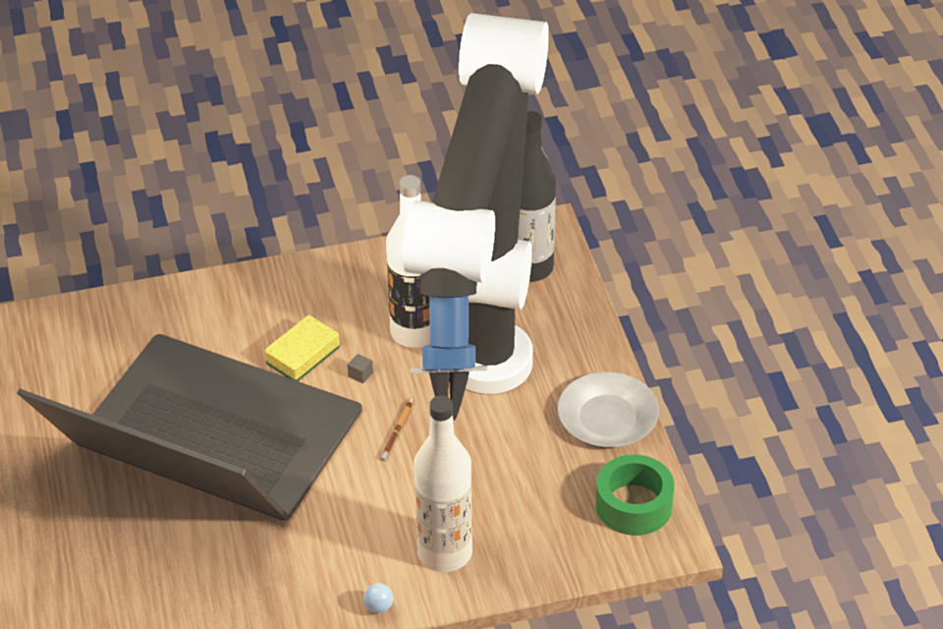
If I drew a straight line from the spot at (716, 397) to the plate at (608, 409), how long would it be, in feet? Leave out the unit. Answer: 2.9
Find the depth of the ball at (377, 598). (in feet) Leave out the unit. Answer: 10.2
Which one is closer up, the spot at (210, 197) or the spot at (230, 496)? Answer: spot at (230, 496)
